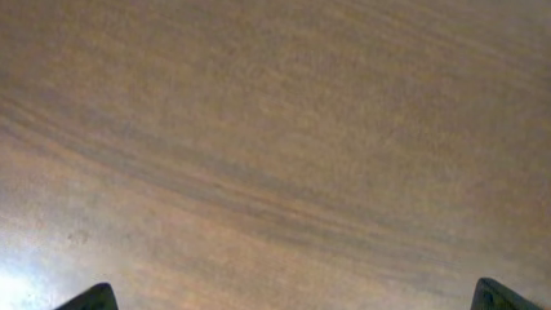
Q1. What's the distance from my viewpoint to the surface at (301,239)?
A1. I'd say 31.5cm.

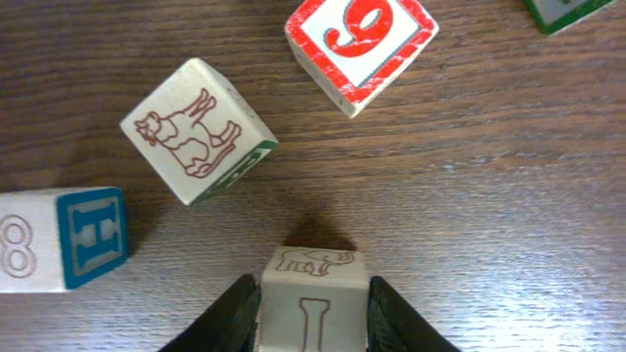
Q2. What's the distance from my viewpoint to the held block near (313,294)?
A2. I'd say 8.7cm.

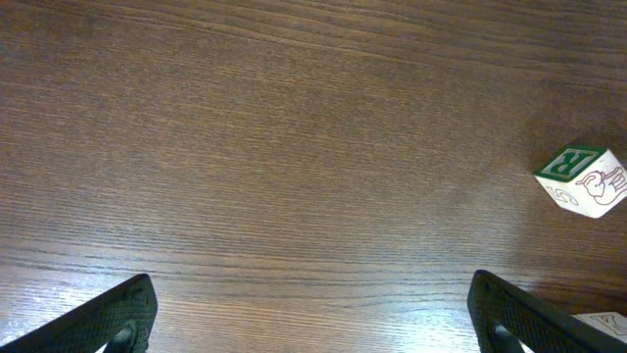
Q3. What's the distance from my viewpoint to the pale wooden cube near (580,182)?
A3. I'd say 18.5cm.

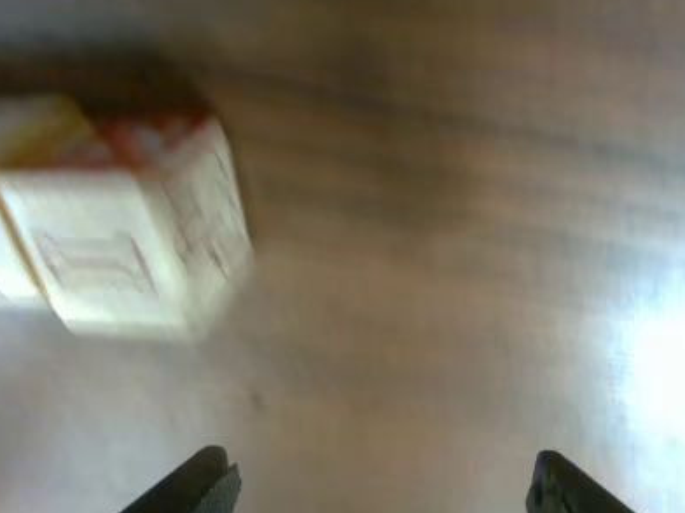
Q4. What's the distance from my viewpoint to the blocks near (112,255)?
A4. I'd say 10.4cm.

